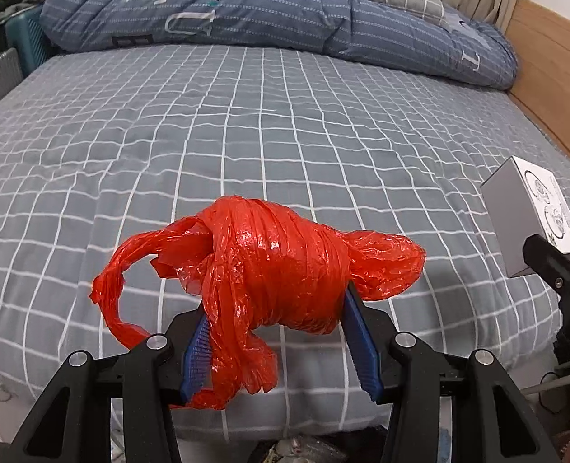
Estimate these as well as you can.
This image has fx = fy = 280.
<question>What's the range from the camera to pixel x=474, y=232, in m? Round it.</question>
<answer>About 0.29 meters</answer>
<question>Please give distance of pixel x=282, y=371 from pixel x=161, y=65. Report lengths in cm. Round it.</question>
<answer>About 67 centimeters</answer>
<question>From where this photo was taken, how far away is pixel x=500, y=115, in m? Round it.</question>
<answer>About 0.71 meters</answer>
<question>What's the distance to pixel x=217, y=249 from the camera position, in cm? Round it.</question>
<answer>About 9 centimeters</answer>
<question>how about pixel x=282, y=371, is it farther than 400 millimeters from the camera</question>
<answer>No</answer>
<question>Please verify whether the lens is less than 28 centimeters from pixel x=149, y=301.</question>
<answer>Yes</answer>
